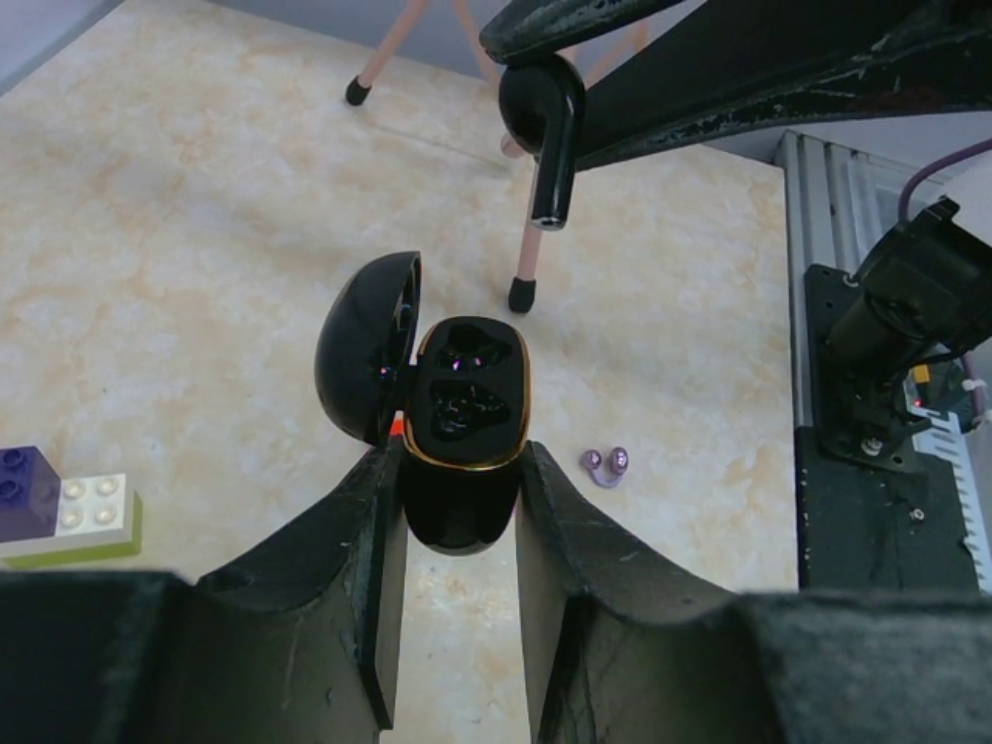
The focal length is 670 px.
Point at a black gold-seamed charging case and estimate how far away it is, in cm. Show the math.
Location: (459, 394)
Edges: (353, 278), (513, 498)
Size in the image = sqrt((513 - 353)^2 + (498 - 278)^2) = 272 px
True size: about 5.0 cm
Distance = focal length * true size / size in the image = 670 * 5.0 / 272 = 12.3 cm
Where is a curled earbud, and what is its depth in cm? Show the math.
Location: (541, 89)
Edges: (541, 59), (541, 228)
Size in the image = 228 - 59 = 169 px
True size: about 2.9 cm
Distance = focal length * true size / size in the image = 670 * 2.9 / 169 = 11.5 cm
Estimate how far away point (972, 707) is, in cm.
3.1
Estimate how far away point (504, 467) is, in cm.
11.5
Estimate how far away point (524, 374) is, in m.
0.134
